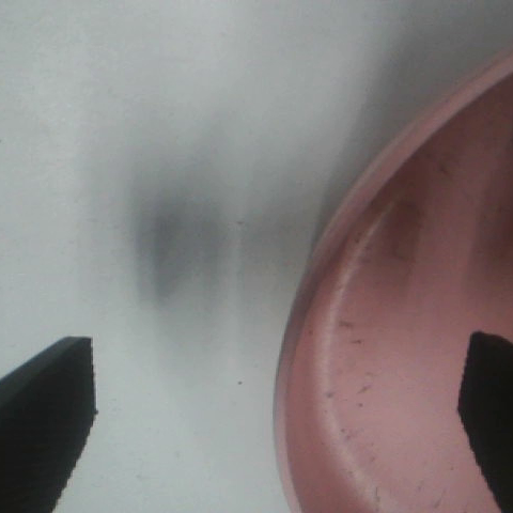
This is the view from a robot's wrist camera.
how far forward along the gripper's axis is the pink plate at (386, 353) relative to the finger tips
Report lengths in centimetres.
2.9 centimetres
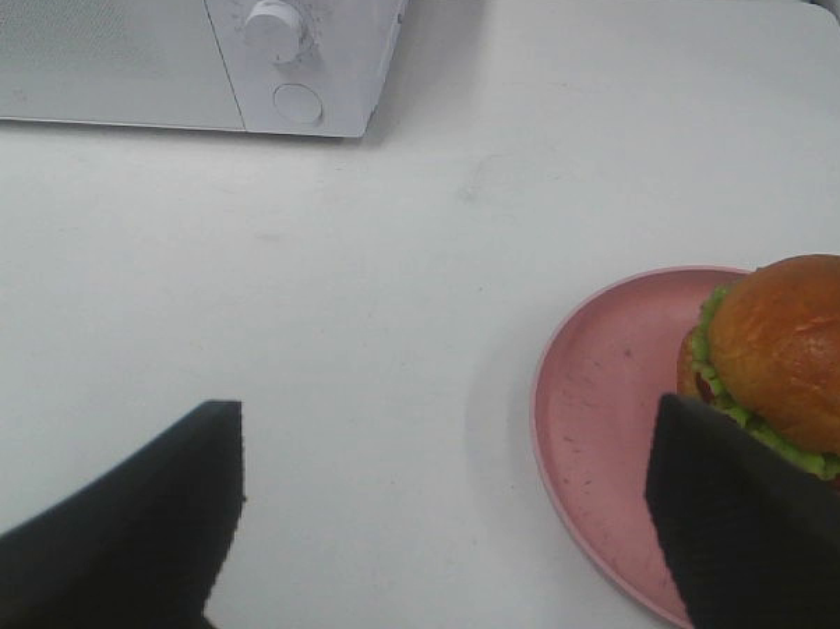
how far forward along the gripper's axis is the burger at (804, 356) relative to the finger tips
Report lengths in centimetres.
16.7 centimetres
